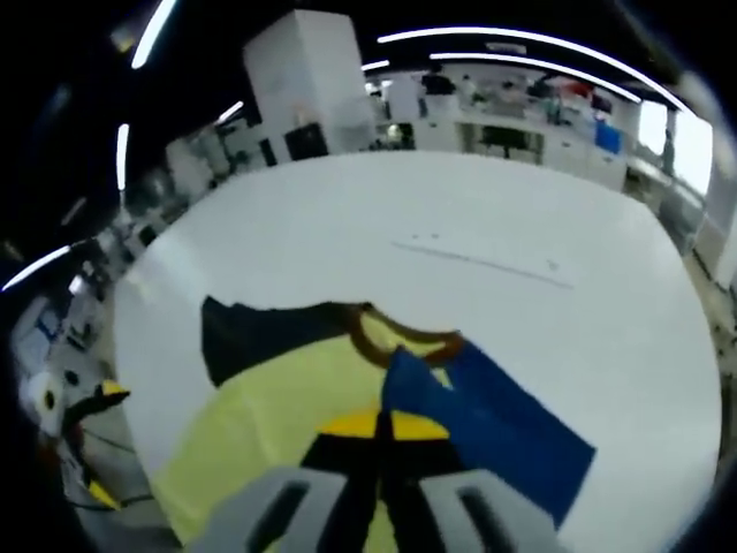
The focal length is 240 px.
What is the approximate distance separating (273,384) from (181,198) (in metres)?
5.523

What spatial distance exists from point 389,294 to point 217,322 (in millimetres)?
277

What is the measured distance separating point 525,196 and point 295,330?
55.4 cm

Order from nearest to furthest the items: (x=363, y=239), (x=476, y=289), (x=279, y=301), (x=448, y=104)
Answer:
(x=476, y=289), (x=279, y=301), (x=363, y=239), (x=448, y=104)

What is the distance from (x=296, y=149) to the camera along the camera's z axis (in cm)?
209.2

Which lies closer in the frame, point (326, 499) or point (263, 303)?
point (326, 499)

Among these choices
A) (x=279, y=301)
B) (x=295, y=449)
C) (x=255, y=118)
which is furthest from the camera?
(x=255, y=118)

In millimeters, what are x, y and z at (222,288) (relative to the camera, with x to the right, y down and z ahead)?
(-308, -15, 409)

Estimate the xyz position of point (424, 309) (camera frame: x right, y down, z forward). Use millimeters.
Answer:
(57, 16, 298)

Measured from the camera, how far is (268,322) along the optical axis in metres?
0.316

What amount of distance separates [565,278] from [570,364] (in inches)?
5.80

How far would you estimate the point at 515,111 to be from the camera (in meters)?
1.921

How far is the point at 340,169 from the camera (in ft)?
2.554

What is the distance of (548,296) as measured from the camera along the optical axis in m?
0.266

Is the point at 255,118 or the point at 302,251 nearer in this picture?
the point at 302,251

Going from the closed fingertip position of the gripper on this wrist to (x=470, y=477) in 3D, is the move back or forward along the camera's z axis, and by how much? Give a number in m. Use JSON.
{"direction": "back", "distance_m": 0.074}

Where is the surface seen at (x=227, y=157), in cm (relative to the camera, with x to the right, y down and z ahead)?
(-334.4, -308.5, 394.6)

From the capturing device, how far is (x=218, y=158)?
3789 millimetres

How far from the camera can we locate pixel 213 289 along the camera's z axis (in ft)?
1.363

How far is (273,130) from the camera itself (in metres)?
2.254

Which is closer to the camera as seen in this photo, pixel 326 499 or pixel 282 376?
pixel 326 499

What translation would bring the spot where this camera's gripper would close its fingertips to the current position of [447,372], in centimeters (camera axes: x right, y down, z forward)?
(5.7, 2.0, 9.7)

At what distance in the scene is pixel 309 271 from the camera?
15.24 inches

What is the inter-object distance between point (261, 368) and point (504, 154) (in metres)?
3.074

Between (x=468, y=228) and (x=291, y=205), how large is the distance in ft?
1.574

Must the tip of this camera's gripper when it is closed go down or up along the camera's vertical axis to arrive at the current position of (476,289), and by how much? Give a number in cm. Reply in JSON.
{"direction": "up", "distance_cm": 6.4}

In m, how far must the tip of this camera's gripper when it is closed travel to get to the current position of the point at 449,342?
0.134
